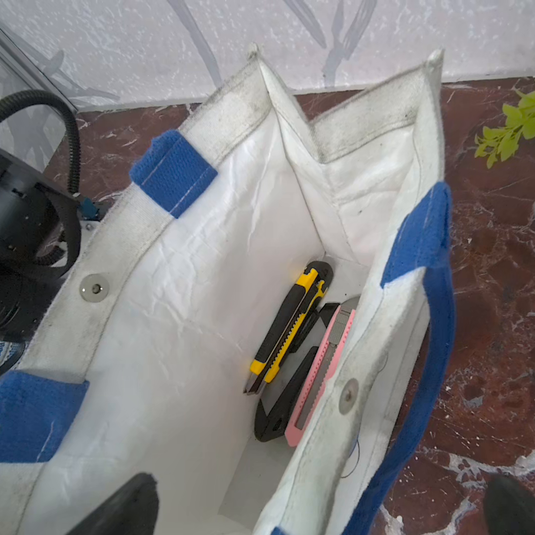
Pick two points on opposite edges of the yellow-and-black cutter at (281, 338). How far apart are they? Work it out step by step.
Real size: about 15.3 cm
Edge pixels: (253, 392), (323, 261)
Size in pixels = sqrt((323 - 253)^2 + (392 - 261)^2) = 149 px
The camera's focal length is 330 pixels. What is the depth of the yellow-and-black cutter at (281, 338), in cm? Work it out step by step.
Depth = focal length * real size / size in pixels = 330 * 15.3 / 149 = 33.9 cm
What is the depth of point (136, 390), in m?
0.210
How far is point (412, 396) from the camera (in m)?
0.330
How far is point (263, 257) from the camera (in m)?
0.293
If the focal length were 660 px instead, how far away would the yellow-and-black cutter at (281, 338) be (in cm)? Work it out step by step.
Depth = focal length * real size / size in pixels = 660 * 15.3 / 149 = 67.8 cm
